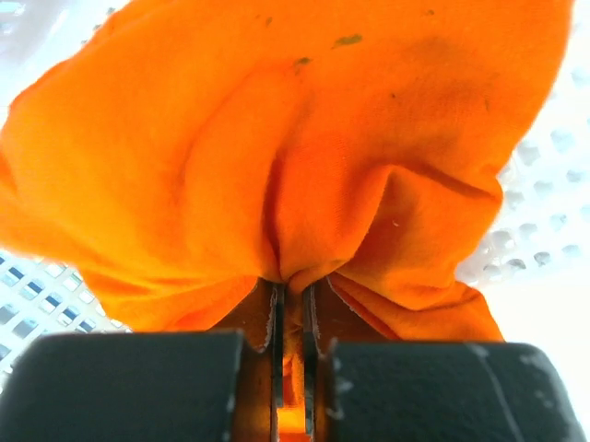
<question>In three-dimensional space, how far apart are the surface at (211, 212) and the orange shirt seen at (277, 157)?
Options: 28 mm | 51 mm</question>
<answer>28 mm</answer>
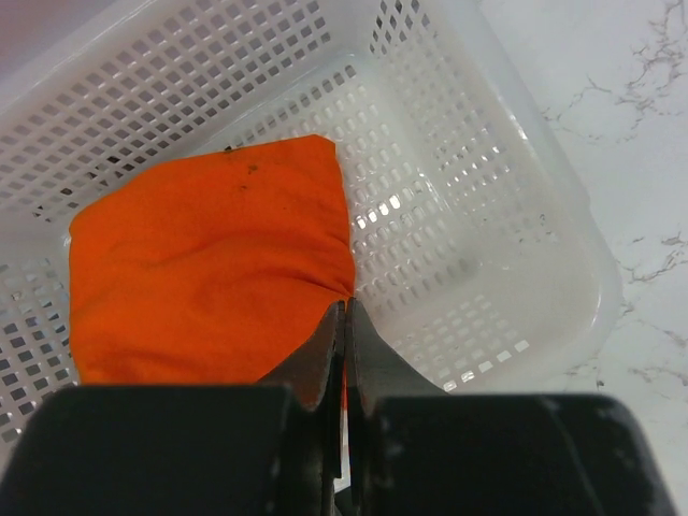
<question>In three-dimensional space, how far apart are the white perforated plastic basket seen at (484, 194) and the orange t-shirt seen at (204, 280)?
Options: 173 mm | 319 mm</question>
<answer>173 mm</answer>
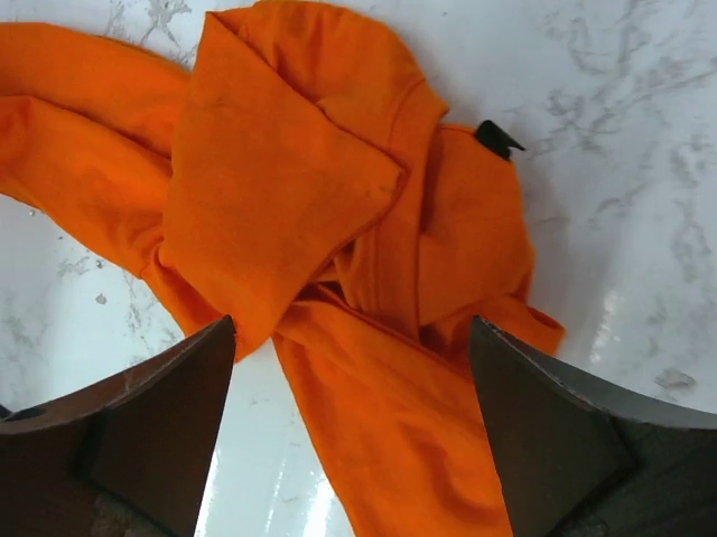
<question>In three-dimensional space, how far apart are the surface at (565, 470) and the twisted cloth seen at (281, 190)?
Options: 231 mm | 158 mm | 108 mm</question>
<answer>158 mm</answer>
